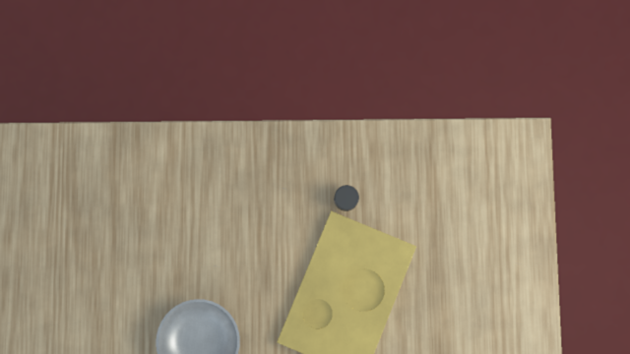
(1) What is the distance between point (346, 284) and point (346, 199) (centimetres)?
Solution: 10.9 cm
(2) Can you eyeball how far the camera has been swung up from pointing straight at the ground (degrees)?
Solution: 7 deg
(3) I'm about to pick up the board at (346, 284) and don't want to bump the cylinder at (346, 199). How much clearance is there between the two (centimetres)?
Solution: 0.6 cm
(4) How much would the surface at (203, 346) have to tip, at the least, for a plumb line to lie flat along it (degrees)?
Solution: 90 deg
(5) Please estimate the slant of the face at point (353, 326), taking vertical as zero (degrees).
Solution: 90 deg
